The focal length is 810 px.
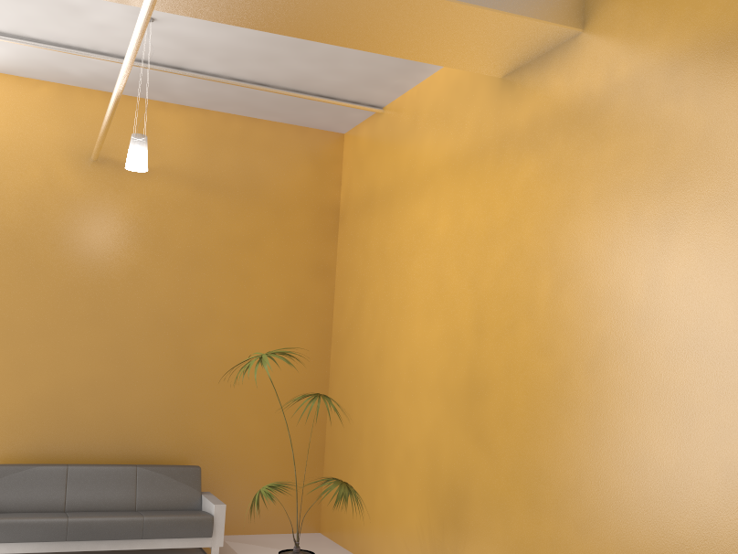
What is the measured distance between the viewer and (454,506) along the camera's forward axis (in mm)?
6238

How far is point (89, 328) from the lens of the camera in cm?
811

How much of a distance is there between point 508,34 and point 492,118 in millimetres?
966

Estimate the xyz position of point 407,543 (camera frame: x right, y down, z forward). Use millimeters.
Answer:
(333, 2280, 6898)

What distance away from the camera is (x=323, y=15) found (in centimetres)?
521

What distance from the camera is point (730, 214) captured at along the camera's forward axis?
4029 millimetres

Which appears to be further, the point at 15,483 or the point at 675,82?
the point at 15,483

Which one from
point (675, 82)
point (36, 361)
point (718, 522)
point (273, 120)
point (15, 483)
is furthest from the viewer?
point (273, 120)

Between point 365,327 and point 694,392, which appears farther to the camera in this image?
point 365,327

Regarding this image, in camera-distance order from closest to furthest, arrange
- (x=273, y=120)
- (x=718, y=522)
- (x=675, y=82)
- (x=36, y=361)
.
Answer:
(x=718, y=522) → (x=675, y=82) → (x=36, y=361) → (x=273, y=120)

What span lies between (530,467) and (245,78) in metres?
4.54

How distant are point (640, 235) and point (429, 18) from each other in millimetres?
1918

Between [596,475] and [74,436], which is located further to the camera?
[74,436]

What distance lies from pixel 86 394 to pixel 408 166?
3895 millimetres

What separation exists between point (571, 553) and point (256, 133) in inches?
227

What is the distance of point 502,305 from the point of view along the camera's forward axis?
5.88 m

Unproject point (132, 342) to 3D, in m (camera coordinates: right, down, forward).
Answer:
(-2.41, 0.67, 8.26)

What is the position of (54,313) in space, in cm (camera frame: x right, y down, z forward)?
(-311, 36, 800)

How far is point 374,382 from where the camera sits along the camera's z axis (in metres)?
7.90

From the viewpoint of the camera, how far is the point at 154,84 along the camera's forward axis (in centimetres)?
807

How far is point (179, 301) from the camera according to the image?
848 centimetres

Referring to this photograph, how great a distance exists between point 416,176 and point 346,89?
1.18 metres

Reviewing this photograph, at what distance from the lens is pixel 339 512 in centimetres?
840
